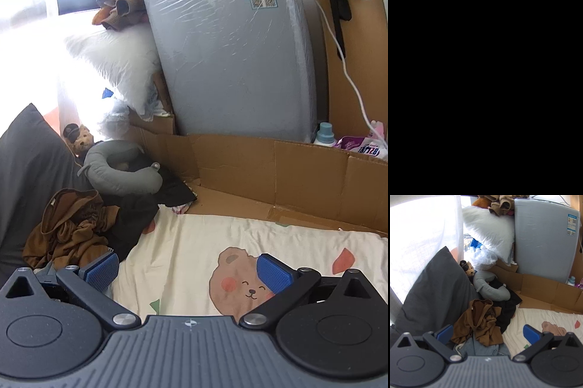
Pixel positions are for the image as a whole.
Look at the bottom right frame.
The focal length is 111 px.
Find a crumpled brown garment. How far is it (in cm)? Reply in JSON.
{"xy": [480, 322], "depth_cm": 56.0}
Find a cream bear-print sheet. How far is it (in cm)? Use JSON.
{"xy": [555, 326], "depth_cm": 68.1}
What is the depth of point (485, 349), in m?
0.534
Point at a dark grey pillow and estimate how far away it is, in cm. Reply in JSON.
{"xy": [434, 296], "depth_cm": 49.8}
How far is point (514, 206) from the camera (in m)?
0.517
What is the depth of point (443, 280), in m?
0.518
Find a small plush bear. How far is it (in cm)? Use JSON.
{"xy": [469, 269], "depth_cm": 73.2}
